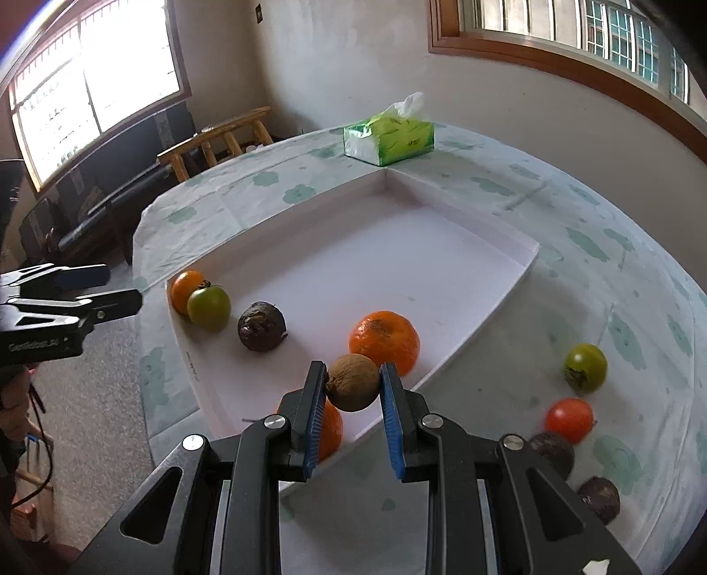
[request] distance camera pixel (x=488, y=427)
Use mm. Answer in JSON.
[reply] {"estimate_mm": 141}
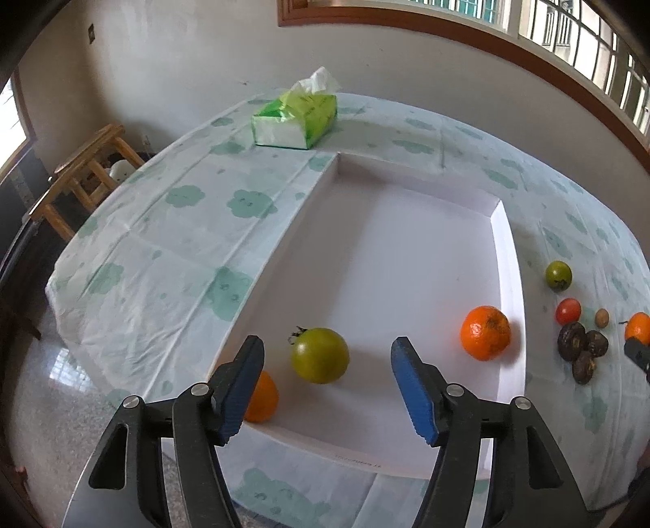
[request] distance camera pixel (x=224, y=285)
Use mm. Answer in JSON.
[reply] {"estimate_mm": 205}
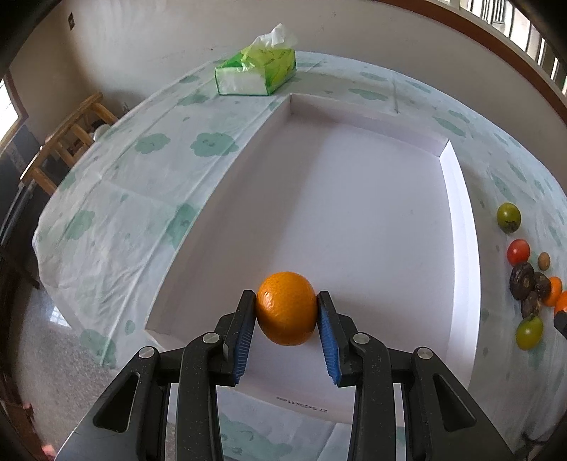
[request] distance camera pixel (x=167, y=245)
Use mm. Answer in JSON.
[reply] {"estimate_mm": 164}
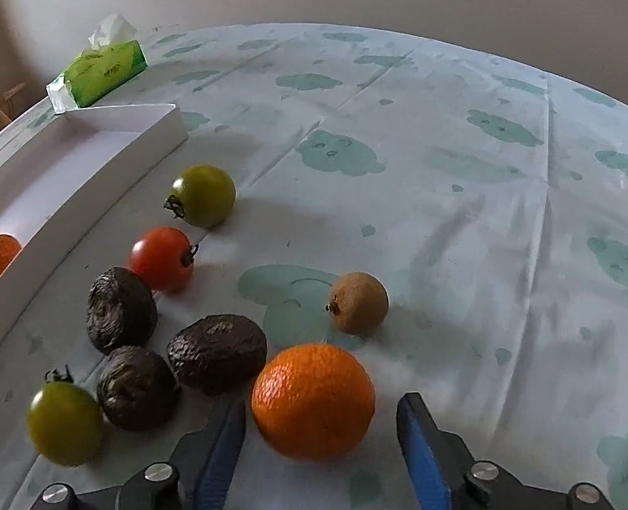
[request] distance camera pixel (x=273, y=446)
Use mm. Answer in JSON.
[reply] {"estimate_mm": 102}
